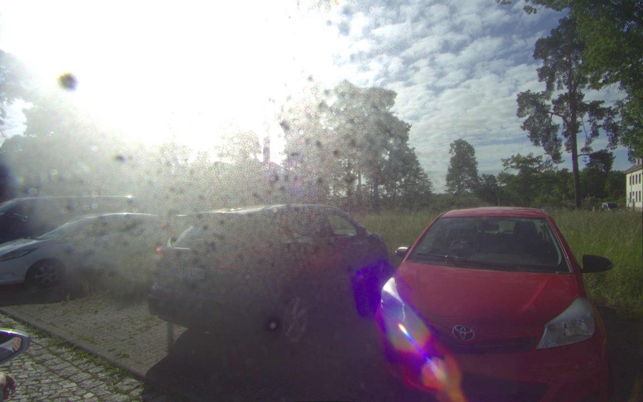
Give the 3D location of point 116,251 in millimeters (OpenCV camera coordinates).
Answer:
(-5053, 1039, 8075)

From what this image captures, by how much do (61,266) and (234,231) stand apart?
18.9 feet

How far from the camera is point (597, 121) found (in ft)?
117

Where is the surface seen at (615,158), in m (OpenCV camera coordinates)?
(29.80, -4.76, 33.39)

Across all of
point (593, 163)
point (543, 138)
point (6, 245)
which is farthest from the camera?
point (543, 138)

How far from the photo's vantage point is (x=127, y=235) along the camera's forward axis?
8345 millimetres

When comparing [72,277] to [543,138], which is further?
[543,138]

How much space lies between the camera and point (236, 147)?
227 feet

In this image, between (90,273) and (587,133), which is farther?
(587,133)

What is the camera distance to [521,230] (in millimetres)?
3821

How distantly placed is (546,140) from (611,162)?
7.26 metres

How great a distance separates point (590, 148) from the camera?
1404 inches

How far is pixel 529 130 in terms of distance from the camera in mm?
40182

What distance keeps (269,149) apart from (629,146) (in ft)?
84.3

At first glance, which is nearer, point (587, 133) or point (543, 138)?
point (587, 133)

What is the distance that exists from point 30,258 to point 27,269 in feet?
0.72

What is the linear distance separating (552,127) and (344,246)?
43.7 meters

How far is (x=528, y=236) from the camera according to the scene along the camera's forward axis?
12.7 feet

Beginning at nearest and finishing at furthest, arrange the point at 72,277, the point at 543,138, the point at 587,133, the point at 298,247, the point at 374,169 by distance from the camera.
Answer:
the point at 298,247, the point at 72,277, the point at 587,133, the point at 543,138, the point at 374,169

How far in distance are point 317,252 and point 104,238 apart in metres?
6.45

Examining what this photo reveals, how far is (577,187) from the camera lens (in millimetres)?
34807

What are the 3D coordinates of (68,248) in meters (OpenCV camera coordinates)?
(-5.57, 0.87, 7.22)

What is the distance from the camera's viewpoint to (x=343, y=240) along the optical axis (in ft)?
15.4
